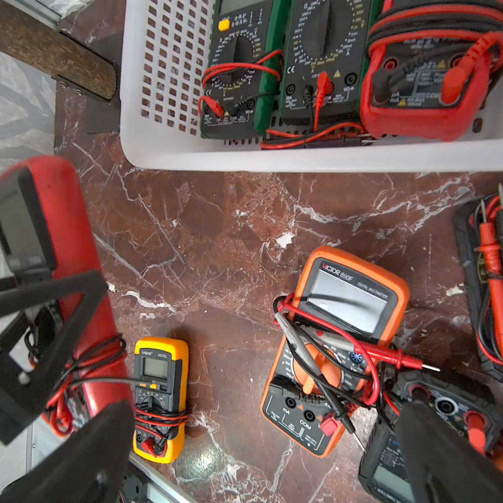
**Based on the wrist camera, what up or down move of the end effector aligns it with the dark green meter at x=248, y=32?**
145 mm up

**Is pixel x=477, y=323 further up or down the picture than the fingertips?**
up

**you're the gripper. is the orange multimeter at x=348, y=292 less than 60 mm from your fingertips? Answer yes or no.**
no

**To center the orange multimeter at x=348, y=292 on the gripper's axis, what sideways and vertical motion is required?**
66 mm right and 37 mm down

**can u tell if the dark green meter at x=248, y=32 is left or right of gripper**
left

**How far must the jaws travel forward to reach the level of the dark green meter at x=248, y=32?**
280 mm

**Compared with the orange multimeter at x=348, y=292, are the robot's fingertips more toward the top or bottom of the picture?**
bottom

